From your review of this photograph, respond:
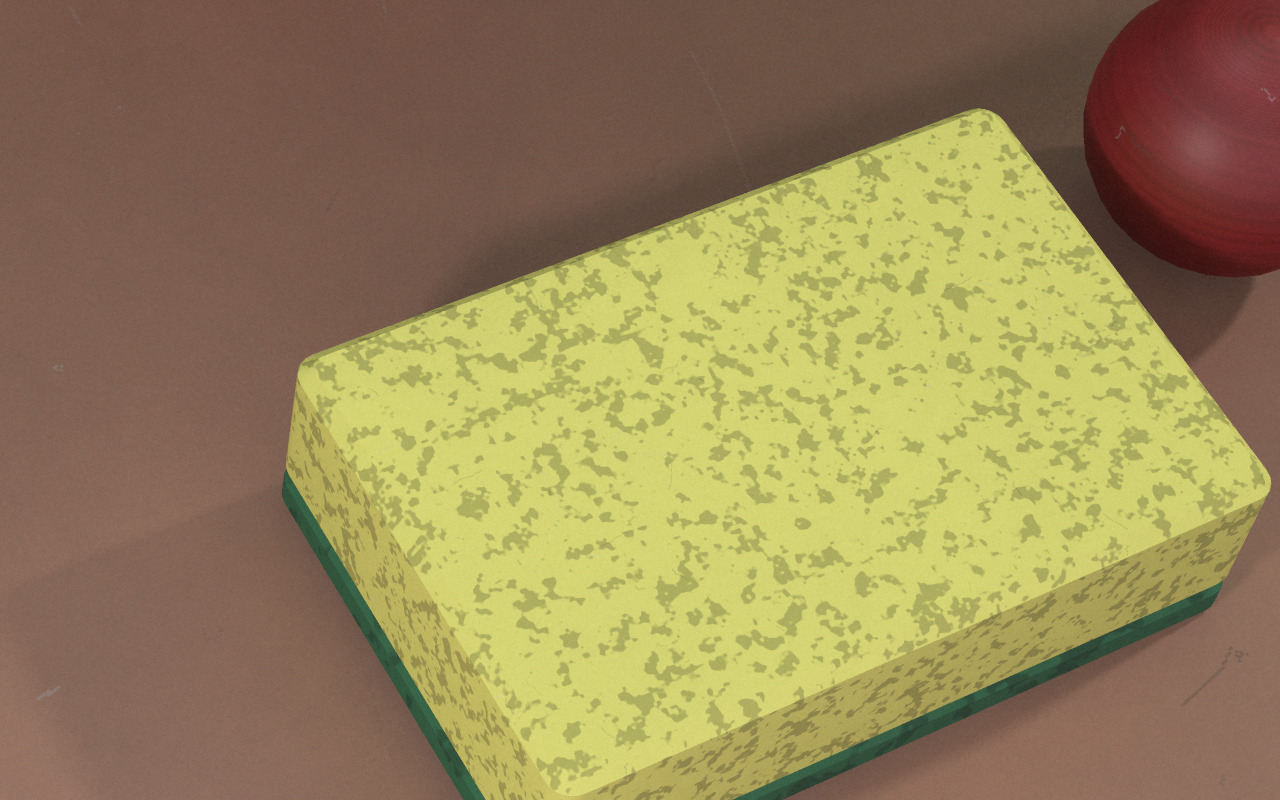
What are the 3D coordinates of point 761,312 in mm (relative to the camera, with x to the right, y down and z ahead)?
(16, -12, 519)

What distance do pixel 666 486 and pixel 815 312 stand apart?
3.6cm

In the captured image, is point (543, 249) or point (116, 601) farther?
point (543, 249)

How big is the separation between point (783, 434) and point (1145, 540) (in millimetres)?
49

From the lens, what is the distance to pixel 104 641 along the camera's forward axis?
51.1cm

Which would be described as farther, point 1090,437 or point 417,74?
point 417,74

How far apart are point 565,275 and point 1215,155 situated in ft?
0.31

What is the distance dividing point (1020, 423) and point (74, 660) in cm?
12.8

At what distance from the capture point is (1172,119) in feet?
1.79

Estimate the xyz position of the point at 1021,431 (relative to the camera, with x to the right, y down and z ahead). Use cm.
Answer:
(5.0, 0.4, 51.4)

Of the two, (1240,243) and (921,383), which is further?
(1240,243)

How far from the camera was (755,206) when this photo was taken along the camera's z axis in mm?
529

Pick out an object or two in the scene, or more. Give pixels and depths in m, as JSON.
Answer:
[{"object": "sponge", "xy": [768, 482], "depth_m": 0.503}]

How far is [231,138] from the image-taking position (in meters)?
0.56

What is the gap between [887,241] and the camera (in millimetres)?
529

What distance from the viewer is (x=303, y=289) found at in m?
0.55

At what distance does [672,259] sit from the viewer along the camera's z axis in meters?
0.52

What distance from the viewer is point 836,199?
532mm
